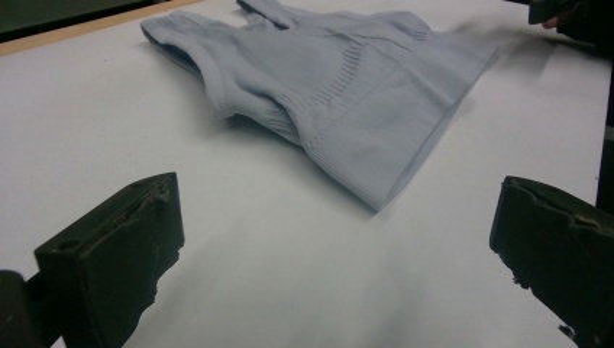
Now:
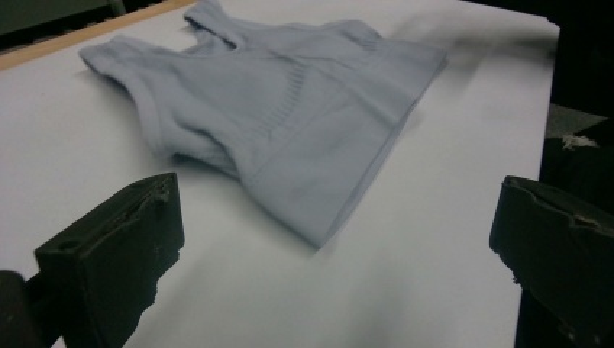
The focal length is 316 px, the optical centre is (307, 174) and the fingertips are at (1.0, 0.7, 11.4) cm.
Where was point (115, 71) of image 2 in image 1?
[175, 40]
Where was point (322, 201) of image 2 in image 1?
[380, 169]
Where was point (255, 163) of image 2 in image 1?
[316, 126]
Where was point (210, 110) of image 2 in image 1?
[270, 77]
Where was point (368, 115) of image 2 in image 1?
[423, 95]
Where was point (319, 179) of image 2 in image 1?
[376, 148]
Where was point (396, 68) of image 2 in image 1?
[447, 58]
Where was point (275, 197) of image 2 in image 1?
[335, 160]
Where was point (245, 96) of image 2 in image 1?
[303, 67]
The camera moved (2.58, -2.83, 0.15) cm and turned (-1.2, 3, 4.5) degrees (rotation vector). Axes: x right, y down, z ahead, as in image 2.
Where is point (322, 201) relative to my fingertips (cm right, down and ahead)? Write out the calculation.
Match in image 1: (380, 169)
Lens distortion: small
Without the rotation = (380, 169) rotated by (1.2, -3, -4.5) degrees = (362, 157)
Shift in y = 157 - 201 = -44 px
Pixels from centre = 157 - 174 = -17 px
Depth = (focal length × move down - pixels from centre × move ahead) / shift = (316 × (-2.83) - (-17) × 0.15) / (-44) = (-894.28 - (-2.55)) / (-44) = -891.73 / (-44) = 20.3 cm
Right of the camera = (x - centre x) × depth / focal length = (322 - 307) × 20.3 / 316 = 1.0 cm
Down from the camera = (y - centre y) × depth / focal length = (201 - 174) × 20.3 / 316 = 1.7 cm
Offset = (right, down, depth) - fingertips = (1.0, 1.7, 20.3) - (1.0, 0.7, 11.4) = (0.0, 1.0, 8.9) cm
Between the fingers? no
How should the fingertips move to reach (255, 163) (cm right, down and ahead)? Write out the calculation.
Match in image 1: (316, 126)
Lens distortion: small
Without the rotation = (316, 126) rotated by (1.2, -3, -4.5) degrees = (295, 119)
Shift in y = 119 - 163 = -44 px
Pixels from centre = 119 - 174 = -55 px
Depth = (focal length × move down - pixels from centre × move ahead) / shift = (316 × (-2.83) - (-55) × 0.15) / (-44) = (-894.28 - (-8.25)) / (-44) = -886.03 / (-44) = 20.1 cm
Right of the camera = (x - centre x) × depth / focal length = (255 - 307) × 20.1 / 316 = -3.3 cm
Down from the camera = (y - centre y) × depth / focal length = (163 - 174) × 20.1 / 316 = -0.7 cm
Offset = (right, down, depth) - fingertips = (-3.3, -0.7, 20.1) - (1.0, 0.7, 11.4) = (-4.3, -1.4, 8.7) cm
Between the fingers? no
